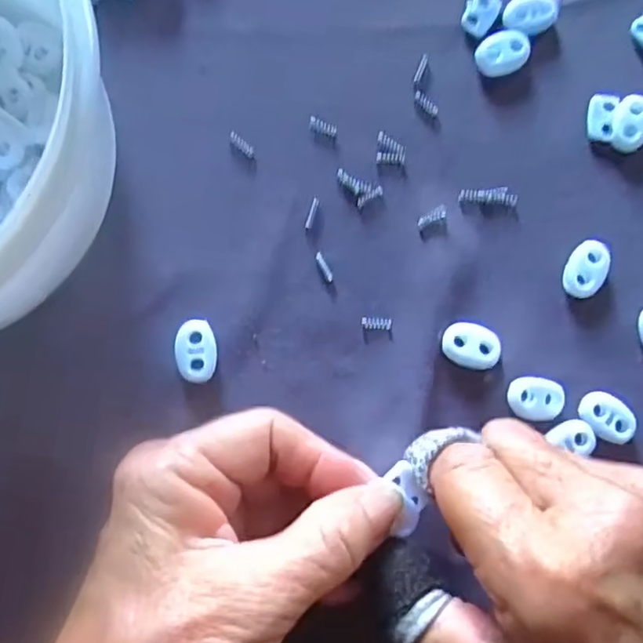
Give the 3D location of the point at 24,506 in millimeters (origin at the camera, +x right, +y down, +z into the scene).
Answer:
(-112, 70, 235)

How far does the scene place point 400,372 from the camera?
9.41 inches

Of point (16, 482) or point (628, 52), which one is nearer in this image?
point (16, 482)

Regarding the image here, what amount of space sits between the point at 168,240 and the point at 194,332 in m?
0.04

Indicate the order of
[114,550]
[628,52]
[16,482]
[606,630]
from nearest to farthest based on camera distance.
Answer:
[606,630]
[114,550]
[16,482]
[628,52]

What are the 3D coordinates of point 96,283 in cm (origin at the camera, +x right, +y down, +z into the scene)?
(-8.6, -1.4, 23.7)

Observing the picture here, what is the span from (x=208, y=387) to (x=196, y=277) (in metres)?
0.04

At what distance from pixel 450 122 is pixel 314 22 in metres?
0.07

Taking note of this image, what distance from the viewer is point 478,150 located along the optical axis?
255 millimetres

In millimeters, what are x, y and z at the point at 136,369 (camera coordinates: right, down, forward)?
(-71, 19, 239)

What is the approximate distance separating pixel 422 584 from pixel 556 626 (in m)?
0.05

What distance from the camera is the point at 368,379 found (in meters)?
0.24

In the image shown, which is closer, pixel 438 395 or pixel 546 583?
pixel 546 583

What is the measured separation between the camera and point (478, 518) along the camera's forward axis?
0.17 m

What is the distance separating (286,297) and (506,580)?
131 mm

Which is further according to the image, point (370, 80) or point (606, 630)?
point (370, 80)

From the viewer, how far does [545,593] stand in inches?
5.82

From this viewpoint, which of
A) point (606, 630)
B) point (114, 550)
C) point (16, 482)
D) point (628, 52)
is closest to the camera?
point (606, 630)

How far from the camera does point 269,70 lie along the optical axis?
25.6cm

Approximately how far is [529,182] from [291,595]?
184 millimetres

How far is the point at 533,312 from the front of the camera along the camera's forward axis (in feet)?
0.82

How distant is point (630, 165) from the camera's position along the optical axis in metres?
0.26

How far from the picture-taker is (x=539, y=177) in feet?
0.84
